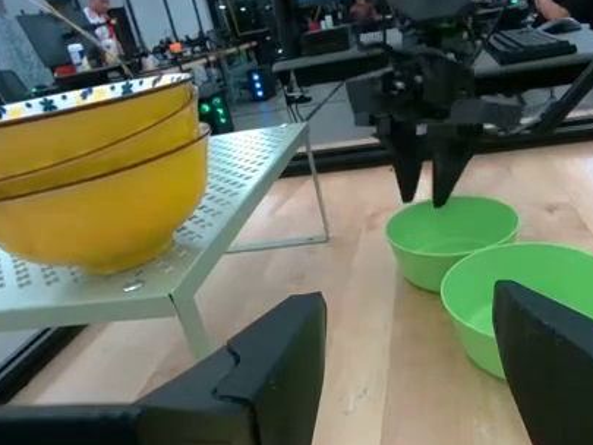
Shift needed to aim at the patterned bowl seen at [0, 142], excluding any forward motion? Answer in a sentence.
Move 14.3 cm left and 2.2 cm up.
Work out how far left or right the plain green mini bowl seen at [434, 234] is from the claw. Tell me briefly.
Something like 6.2 cm right.
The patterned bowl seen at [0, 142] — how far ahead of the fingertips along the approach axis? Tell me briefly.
Close to 7.4 cm.
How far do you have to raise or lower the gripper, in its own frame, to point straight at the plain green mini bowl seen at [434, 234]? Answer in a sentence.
Shift 12.6 cm down.
